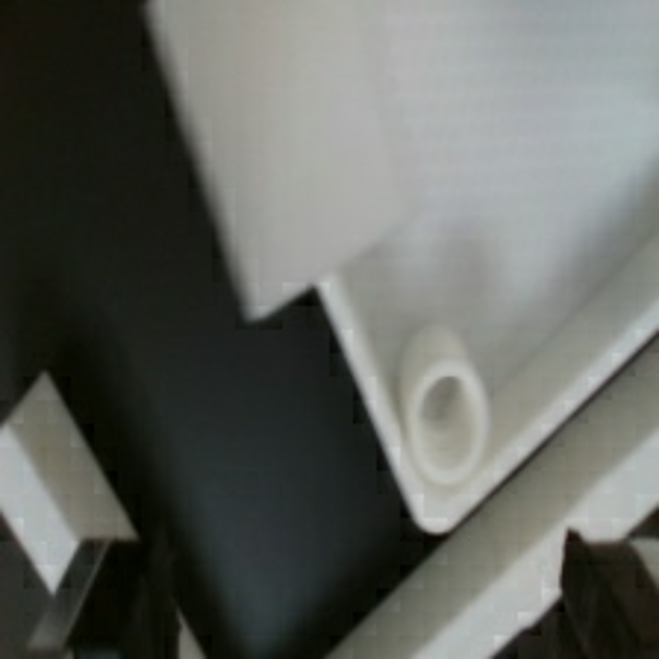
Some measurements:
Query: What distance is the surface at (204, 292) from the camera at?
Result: Approximately 21.4 centimetres.
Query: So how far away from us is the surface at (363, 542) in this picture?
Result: Approximately 24.2 centimetres.
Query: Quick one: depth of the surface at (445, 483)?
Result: Approximately 20.2 centimetres.
